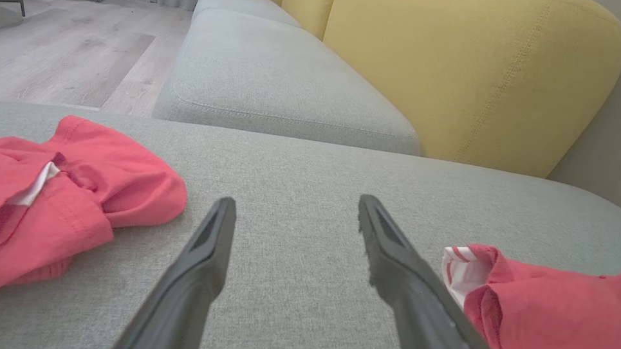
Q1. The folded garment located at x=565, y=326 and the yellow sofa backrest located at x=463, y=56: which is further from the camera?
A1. the yellow sofa backrest

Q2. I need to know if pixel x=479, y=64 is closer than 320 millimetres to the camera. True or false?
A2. false

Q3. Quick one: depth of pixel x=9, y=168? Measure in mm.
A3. 171 millimetres

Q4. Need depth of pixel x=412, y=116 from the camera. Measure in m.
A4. 0.82 metres

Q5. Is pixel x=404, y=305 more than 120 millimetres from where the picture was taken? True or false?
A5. false

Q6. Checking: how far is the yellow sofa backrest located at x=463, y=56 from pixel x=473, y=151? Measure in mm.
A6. 202 millimetres

